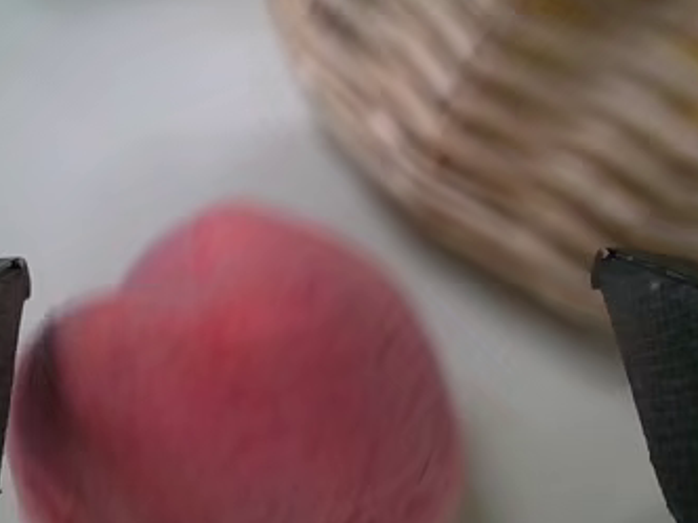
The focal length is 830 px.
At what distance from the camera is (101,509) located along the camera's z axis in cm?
9.5

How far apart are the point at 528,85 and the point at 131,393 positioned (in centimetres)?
7.5

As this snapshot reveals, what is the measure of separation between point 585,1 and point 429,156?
0.044 m

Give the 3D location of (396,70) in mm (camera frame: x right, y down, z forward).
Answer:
(8, -34, 147)

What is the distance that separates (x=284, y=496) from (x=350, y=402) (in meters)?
0.015

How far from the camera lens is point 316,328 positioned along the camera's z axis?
106 mm

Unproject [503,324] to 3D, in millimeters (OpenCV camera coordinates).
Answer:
(28, 12, 160)

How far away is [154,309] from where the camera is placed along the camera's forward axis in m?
0.101

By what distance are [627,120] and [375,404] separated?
0.056 meters

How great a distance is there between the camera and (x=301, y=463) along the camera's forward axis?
0.326ft

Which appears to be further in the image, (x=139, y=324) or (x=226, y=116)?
(x=226, y=116)

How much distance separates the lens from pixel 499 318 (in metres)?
0.160

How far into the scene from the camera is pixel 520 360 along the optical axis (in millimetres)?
155

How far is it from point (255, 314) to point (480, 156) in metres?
0.058

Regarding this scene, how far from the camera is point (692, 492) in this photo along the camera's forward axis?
0.088m

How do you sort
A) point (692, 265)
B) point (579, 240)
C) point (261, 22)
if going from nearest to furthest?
point (692, 265) → point (579, 240) → point (261, 22)

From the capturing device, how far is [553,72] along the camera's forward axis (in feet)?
0.410

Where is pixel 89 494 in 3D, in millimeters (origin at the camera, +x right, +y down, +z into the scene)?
(-31, 28, 96)

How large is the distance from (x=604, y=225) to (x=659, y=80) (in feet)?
0.097

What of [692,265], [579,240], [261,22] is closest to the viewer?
[692,265]

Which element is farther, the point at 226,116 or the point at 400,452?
the point at 226,116

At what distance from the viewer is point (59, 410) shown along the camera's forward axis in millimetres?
95
